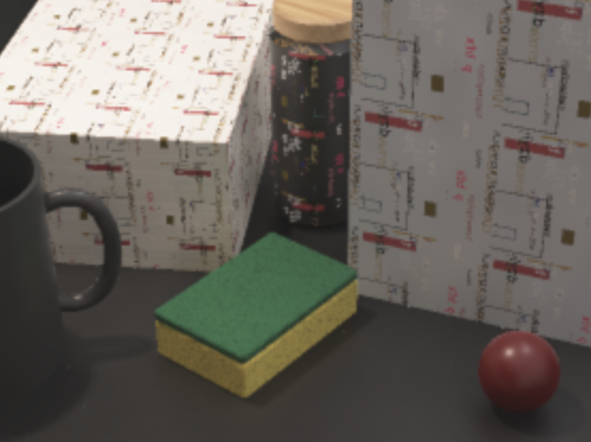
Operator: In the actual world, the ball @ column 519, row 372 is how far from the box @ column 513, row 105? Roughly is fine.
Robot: Measured in 3D, the distance from the ball @ column 519, row 372 to the box @ column 513, row 105 is 137mm.
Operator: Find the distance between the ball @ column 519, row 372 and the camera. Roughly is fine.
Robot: Judging by eye, the ball @ column 519, row 372 is 655mm from the camera.
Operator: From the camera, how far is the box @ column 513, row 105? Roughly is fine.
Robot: The estimated depth of the box @ column 513, row 105 from the camera is 666mm.
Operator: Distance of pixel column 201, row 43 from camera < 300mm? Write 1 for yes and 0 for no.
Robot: 0
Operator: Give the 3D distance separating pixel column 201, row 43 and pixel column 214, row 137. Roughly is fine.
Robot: Pixel column 201, row 43 and pixel column 214, row 137 are 123mm apart.
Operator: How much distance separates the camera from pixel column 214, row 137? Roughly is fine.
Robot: Seen from the camera, pixel column 214, row 137 lies at a depth of 744mm.
